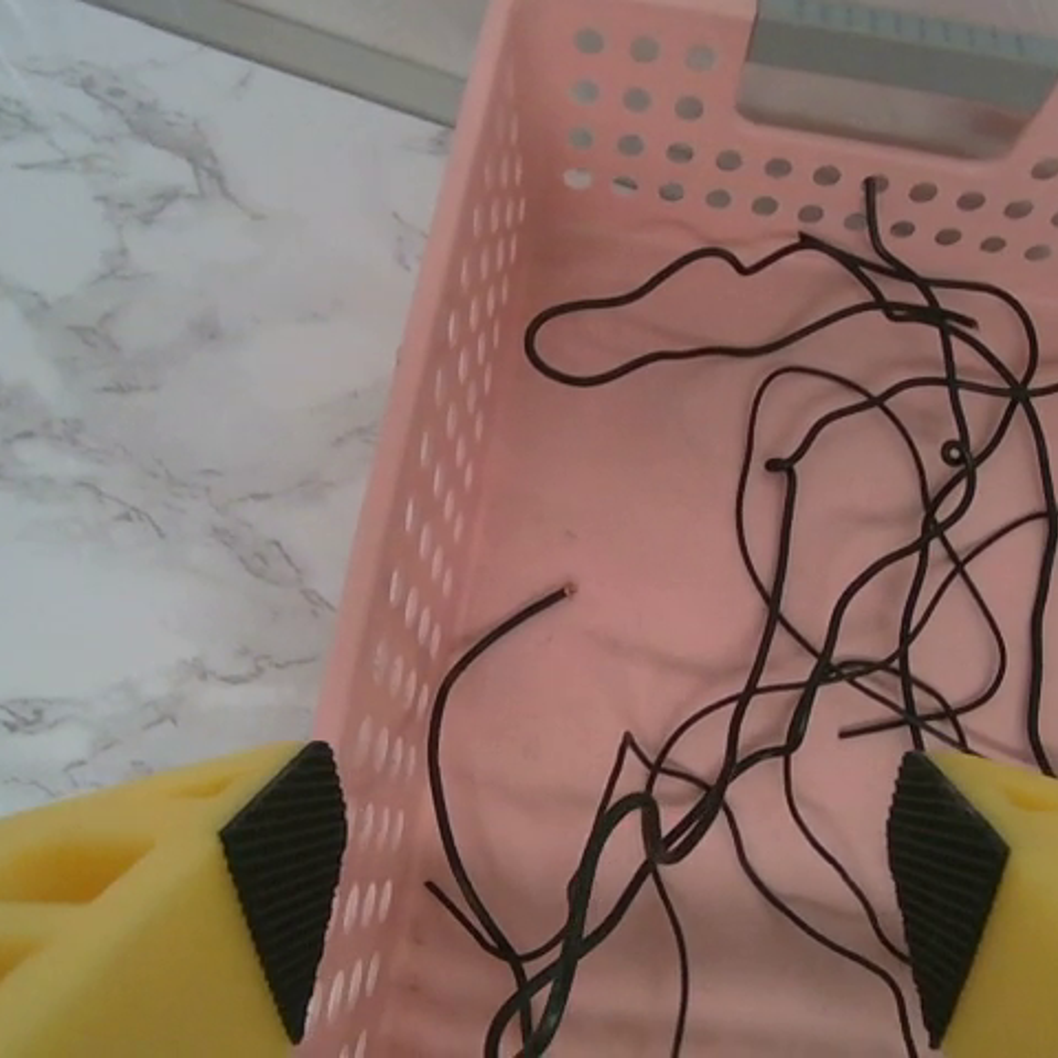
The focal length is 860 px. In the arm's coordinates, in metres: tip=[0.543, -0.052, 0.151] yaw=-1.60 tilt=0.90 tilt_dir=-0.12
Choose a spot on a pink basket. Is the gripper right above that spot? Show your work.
Pink basket: pixel (459, 441)
Spot straight below the gripper: (558, 837)
Offset right in the picture ≈ -0.030 m
Offset up in the picture ≈ 0.089 m
Picture right, in the arm's axes = (cos(yaw), sin(yaw)) = (cos(-1.60), sin(-1.60)) = (-0.029, -1.000)
Picture up, in the arm's axes = (-sin(yaw), cos(yaw)) = (1.000, -0.029)
Move = offset right × picture right + offset up × picture up = -0.030 × (-0.029, -1.000) + 0.089 × (1.000, -0.029) = (0.090, 0.027) m
New position = tip + move = (0.543, -0.052) + (0.090, 0.027) = (0.633, -0.025) m
Distance to move = √(0.090² + 0.027²) = 0.094 m
Lined up (within 0.02 m)? 0.094 ≥ 0.02, so no
